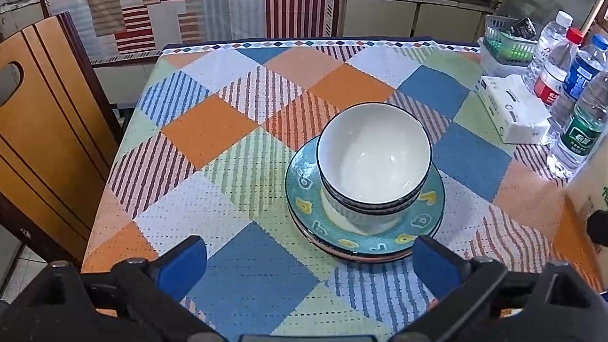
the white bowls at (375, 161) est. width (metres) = 0.118
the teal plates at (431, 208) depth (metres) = 0.407
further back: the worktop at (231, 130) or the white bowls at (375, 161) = worktop
